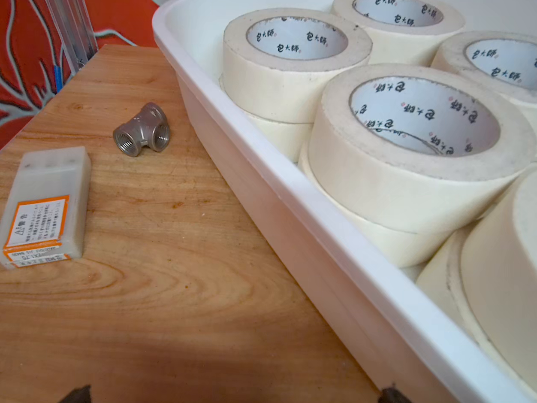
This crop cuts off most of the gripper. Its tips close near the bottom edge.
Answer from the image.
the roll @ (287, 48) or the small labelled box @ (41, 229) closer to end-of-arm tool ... the small labelled box
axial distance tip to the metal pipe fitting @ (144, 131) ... 19.6 centimeters
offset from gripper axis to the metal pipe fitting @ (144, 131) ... 7.2 centimeters to the left, 5.3 centimeters up
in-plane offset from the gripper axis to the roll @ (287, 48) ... 5.0 centimeters to the right, 11.2 centimeters up
